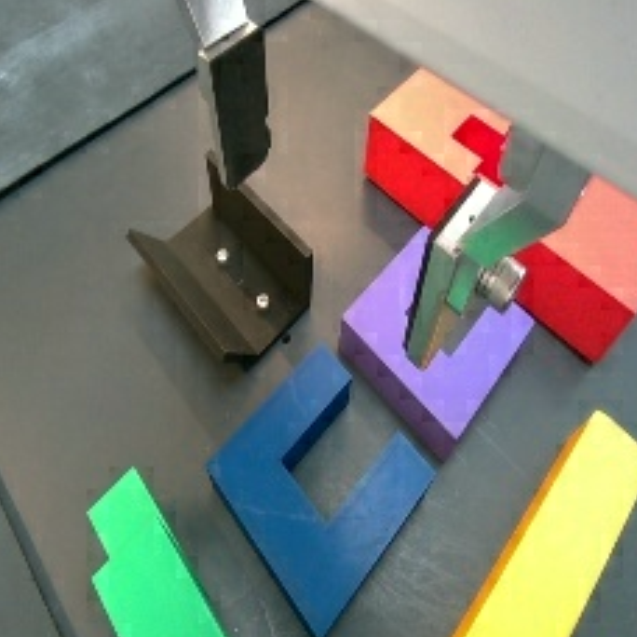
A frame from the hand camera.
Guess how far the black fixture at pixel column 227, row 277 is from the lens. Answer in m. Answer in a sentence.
Looking through the camera, the black fixture at pixel column 227, row 277 is about 0.355 m away.
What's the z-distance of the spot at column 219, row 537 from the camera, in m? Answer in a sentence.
The camera is separated from the spot at column 219, row 537 by 0.270 m.
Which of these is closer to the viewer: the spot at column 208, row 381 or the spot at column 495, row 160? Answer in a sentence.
Between the spot at column 495, row 160 and the spot at column 208, row 381, the nearer to the camera turns out to be the spot at column 208, row 381.
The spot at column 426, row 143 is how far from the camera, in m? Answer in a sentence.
From where the picture was taken, the spot at column 426, row 143 is about 0.363 m away.
